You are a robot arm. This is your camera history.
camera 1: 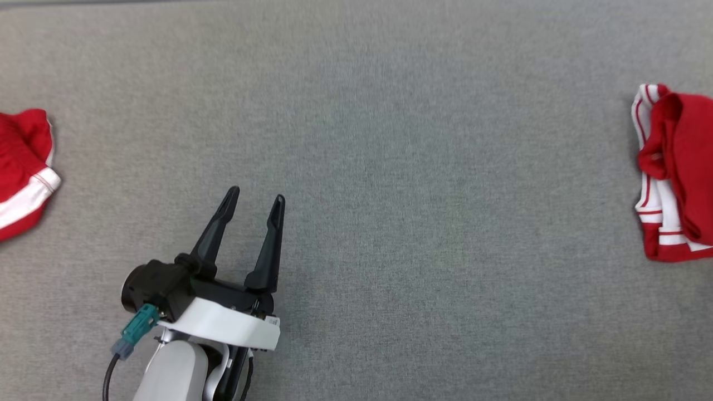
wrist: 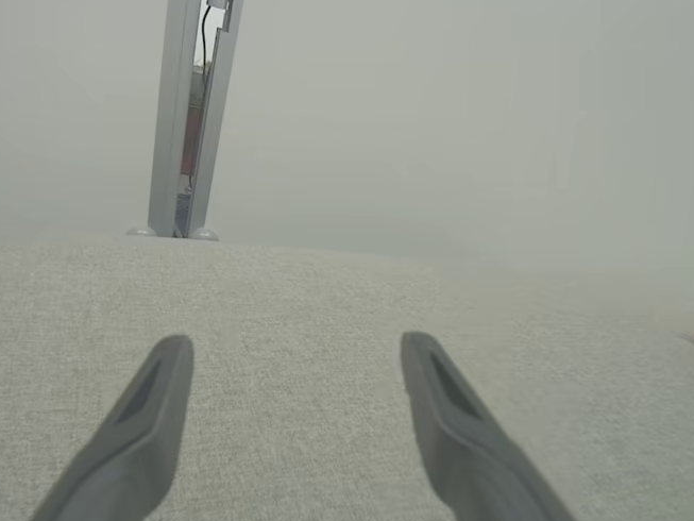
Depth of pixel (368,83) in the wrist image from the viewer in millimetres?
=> about 620 millimeters
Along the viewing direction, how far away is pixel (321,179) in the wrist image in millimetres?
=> about 657 millimeters
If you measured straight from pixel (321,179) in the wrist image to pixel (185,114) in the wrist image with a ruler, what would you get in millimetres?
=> about 178 millimeters
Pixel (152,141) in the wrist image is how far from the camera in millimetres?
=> about 559 millimeters
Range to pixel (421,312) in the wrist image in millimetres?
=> about 317 millimeters
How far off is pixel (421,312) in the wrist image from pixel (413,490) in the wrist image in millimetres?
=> about 144 millimeters
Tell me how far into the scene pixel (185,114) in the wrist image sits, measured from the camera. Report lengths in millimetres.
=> about 564 millimeters
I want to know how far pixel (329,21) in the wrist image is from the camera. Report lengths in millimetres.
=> about 572 millimeters
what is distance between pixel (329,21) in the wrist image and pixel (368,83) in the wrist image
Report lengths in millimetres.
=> about 80 millimeters
